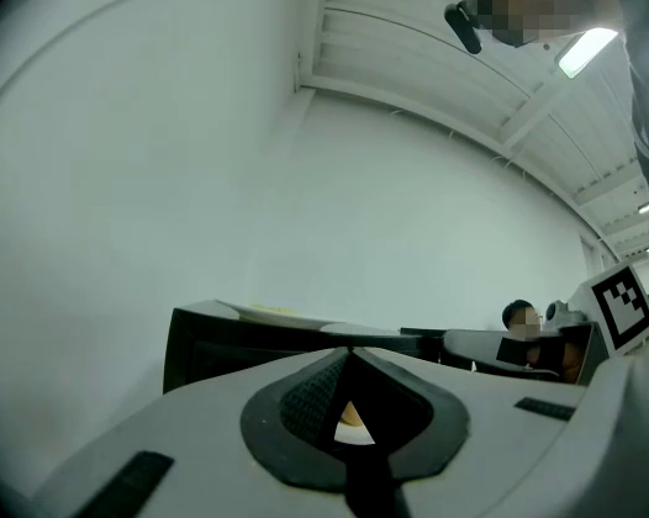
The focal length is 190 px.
### Tell me how far into the scene pixel (428, 316) sits, measured from the camera. A rough figure will do.
94 cm.

### Pixel (231, 255) and pixel (251, 359): which of them is farther from the lens?
It would be pixel (231, 255).

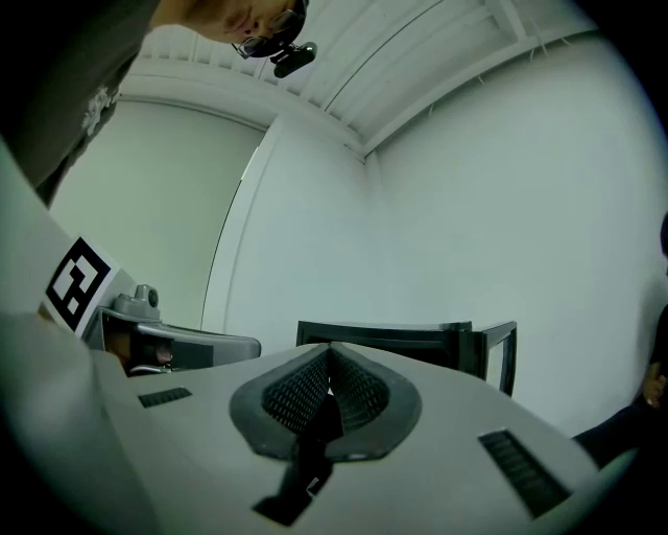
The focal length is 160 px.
### Tell me how far into the scene pixel (396, 169) sits, measured from the camera. A rough figure will do.
125 cm.

### Pixel (477, 221) and pixel (445, 196): which of them is farther from the lens?
It would be pixel (445, 196).

